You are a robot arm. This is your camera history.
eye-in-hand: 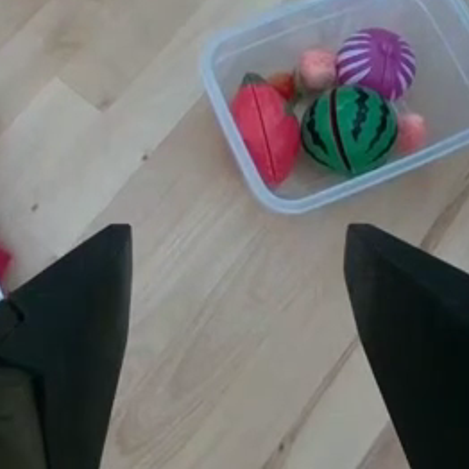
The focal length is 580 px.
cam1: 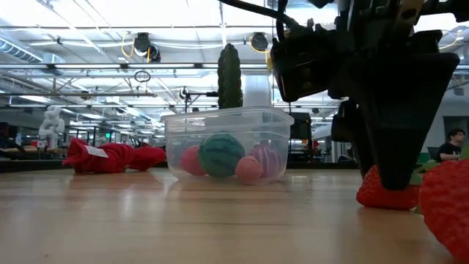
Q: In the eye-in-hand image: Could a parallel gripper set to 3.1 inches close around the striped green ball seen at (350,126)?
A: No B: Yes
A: B
